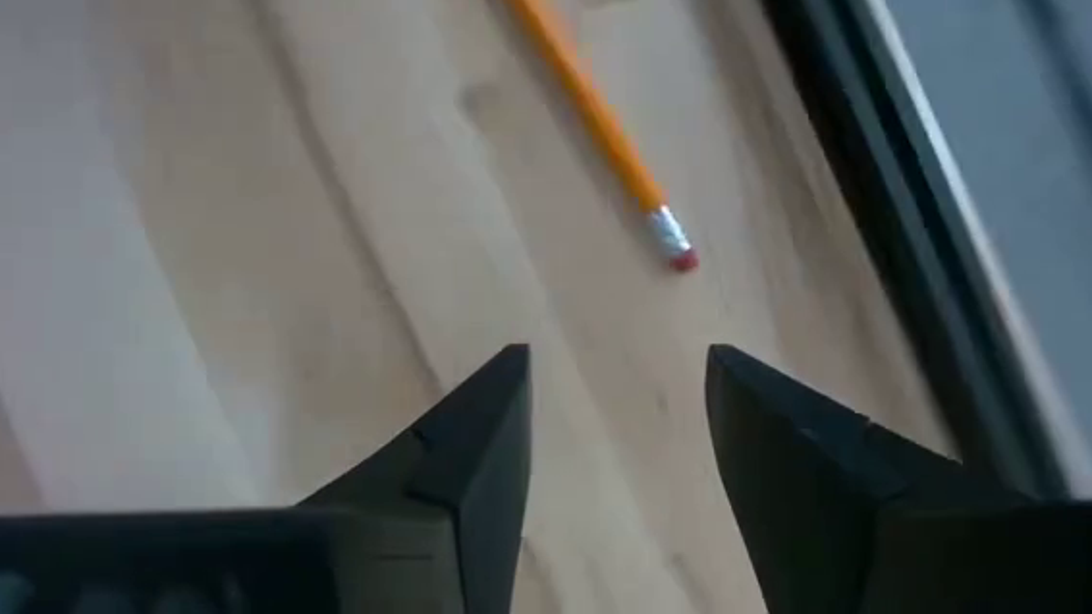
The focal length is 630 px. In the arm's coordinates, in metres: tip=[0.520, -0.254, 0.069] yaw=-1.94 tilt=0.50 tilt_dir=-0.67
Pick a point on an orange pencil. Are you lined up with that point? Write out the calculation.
Orange pencil: pixel (527, 2)
Spot straight below the gripper: (572, 356)
Error right in the picture ≈ -0.015 m
Error up in the picture ≈ 0.100 m
Picture right, in the arm's axes = (cos(yaw), sin(yaw)) = (cos(-1.94), sin(-1.94)) = (-0.361, -0.933)
Picture up, in the arm's axes = (-sin(yaw), cos(yaw)) = (0.933, -0.361)
Move = error right · picture right + error up · picture up = -0.015 · (-0.361, -0.933) + 0.100 · (0.933, -0.361) = (0.099, -0.022) m
New position = tip + move = (0.520, -0.254) + (0.099, -0.022) = (0.619, -0.276) m
Distance to move = √(0.099² + (-0.022)²) = 0.101 m
Lined up (within 0.02 m)? 0.101 ≥ 0.02, so no
